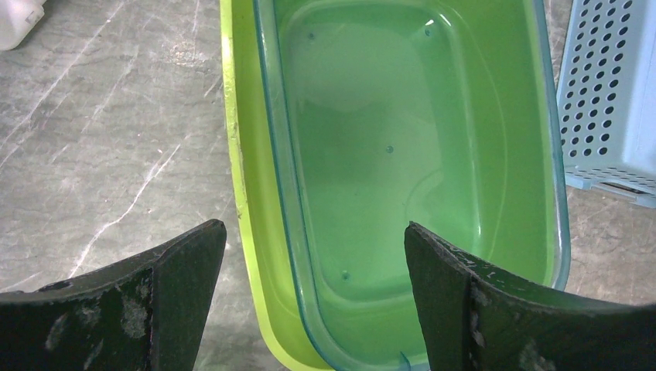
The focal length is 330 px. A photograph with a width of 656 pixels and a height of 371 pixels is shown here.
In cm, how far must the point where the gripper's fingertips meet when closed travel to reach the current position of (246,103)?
13.3

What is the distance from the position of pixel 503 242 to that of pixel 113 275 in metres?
0.36

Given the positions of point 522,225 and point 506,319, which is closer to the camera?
point 506,319

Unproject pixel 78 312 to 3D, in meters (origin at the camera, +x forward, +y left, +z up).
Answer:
(0.063, 0.047, -0.024)

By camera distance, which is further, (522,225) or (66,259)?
(522,225)

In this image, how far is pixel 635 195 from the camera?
0.45 metres

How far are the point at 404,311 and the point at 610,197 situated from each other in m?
0.33

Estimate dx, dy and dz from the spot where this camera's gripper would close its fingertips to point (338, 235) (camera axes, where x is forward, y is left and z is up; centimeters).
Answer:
(19.0, -1.8, -3.1)

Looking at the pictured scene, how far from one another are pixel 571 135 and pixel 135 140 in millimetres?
469

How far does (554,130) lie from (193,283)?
0.32 m

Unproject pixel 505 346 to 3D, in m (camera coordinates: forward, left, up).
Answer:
(0.065, -0.035, -0.031)

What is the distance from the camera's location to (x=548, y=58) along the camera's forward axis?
0.969ft

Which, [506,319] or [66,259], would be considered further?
[66,259]

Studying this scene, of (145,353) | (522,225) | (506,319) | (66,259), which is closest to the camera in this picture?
(506,319)

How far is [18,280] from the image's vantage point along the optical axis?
270 mm

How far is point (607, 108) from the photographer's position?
35.5cm

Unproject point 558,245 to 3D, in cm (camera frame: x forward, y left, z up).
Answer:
(29.9, -20.9, -5.2)

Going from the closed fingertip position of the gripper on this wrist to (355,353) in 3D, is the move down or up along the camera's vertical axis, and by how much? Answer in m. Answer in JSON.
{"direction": "down", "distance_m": 0.111}

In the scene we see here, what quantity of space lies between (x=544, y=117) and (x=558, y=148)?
30 millimetres

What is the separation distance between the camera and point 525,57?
30.3 centimetres

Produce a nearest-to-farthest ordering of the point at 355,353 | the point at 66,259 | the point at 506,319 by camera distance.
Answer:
the point at 506,319, the point at 355,353, the point at 66,259

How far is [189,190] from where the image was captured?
303mm

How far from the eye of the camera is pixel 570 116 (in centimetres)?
39.6

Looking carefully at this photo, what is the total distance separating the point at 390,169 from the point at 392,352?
0.17m

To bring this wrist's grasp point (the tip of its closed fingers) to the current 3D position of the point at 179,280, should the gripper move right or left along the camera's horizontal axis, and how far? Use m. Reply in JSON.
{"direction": "left", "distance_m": 0.040}

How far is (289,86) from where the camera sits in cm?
32.4

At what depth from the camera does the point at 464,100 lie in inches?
14.55
